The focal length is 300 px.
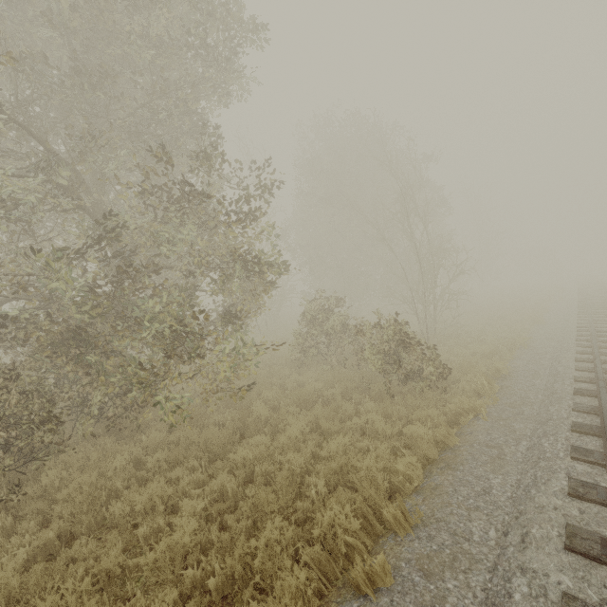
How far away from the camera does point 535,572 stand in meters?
3.06

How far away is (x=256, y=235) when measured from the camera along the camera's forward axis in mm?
7770

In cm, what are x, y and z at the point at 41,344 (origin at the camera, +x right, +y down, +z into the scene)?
(-566, 89, 655)

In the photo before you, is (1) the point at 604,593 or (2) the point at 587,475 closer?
(1) the point at 604,593

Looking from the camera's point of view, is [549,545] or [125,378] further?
[125,378]

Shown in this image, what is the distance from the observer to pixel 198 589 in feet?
12.6

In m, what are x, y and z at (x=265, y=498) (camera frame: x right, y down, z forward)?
(-0.56, 2.85, 4.44)

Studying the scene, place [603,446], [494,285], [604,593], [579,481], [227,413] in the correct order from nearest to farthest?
1. [604,593]
2. [579,481]
3. [603,446]
4. [227,413]
5. [494,285]

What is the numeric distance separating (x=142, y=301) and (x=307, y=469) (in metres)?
4.65

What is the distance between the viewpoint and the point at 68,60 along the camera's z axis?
8695 millimetres

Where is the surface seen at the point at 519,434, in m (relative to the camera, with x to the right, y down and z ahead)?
(4.10, 2.49, 5.76)

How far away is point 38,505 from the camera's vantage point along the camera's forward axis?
528 centimetres

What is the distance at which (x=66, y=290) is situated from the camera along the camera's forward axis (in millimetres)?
7543

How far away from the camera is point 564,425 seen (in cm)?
566

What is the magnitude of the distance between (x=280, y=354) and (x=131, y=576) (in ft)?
36.2

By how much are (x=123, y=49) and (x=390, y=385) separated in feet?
35.8

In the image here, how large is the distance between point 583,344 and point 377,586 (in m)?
11.7

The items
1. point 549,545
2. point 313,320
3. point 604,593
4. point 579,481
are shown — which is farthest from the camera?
point 313,320

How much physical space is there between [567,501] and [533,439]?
1.79 metres

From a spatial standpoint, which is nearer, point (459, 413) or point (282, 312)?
point (459, 413)

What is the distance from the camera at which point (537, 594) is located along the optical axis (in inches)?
112

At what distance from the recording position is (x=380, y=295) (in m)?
24.6
